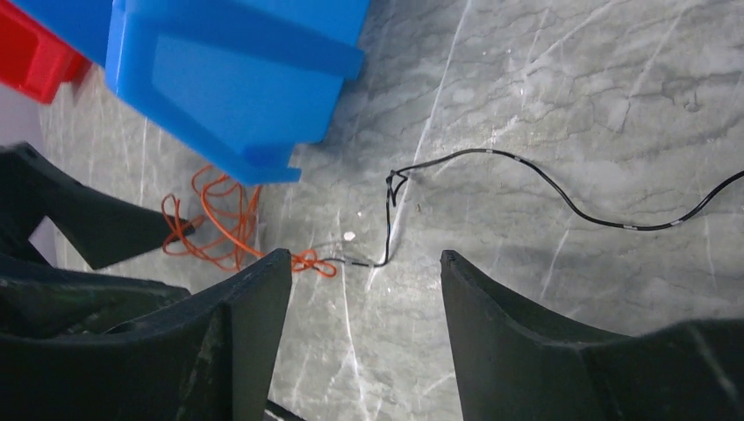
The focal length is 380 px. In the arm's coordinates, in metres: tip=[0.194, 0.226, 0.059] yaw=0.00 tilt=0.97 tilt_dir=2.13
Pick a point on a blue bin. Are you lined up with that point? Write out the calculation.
Blue bin: at (231, 69)
Where the gripper would land if lowered straight down: (429, 238)
Gap right in the picture ≈ -0.042 m
Gap up in the picture ≈ 0.072 m
Picture right, in the arm's axes = (cos(yaw), sin(yaw)) = (cos(0.00), sin(0.00)) = (1.000, 0.000)
Picture up, in the arm's axes = (-sin(yaw), cos(yaw)) = (0.000, 1.000)
Move = gap right × picture right + gap up × picture up = -0.042 × (1.000, 0.000) + 0.072 × (0.000, 1.000) = (-0.042, 0.072) m
Goal = tip + move = (0.194, 0.226) + (-0.042, 0.072) = (0.152, 0.298) m
Distance to move = √((-0.042)² + 0.072²) = 0.083 m
Lined up (within 0.02 m)? 0.083 ≥ 0.02, so no
